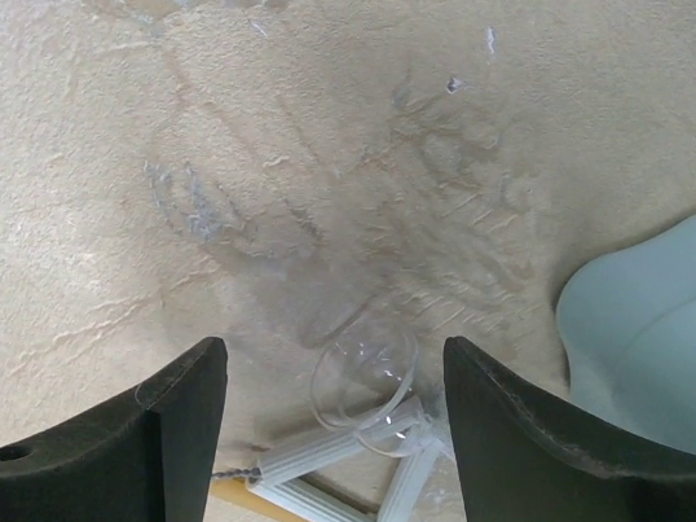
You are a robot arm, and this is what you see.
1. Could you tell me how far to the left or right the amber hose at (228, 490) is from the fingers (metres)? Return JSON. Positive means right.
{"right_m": -0.035}
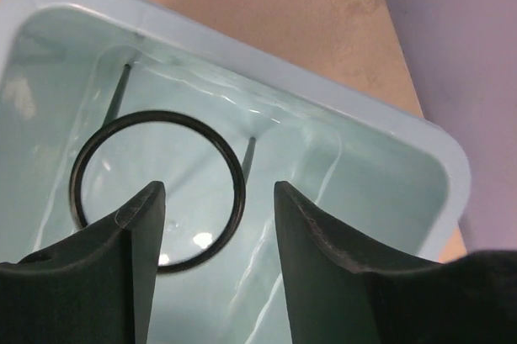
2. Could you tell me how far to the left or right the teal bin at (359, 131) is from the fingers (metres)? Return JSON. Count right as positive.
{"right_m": 0.063}
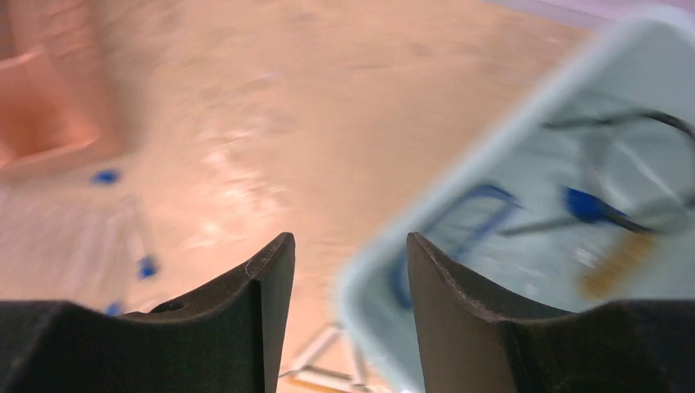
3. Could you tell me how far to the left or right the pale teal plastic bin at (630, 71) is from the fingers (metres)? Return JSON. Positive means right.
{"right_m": 0.285}
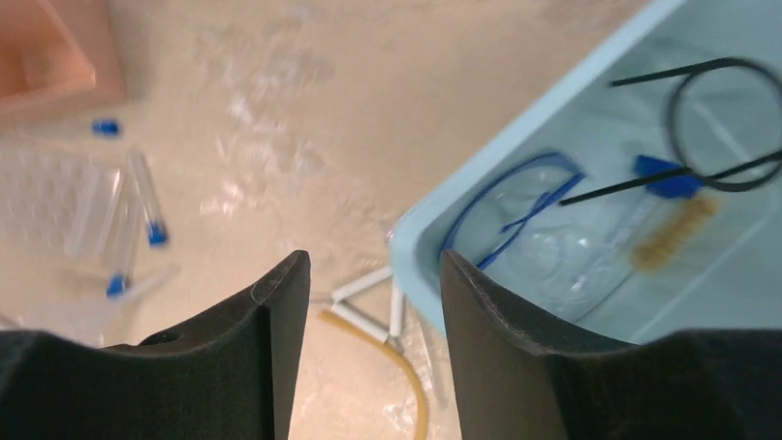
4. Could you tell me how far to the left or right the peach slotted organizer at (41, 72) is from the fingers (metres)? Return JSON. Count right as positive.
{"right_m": -0.295}
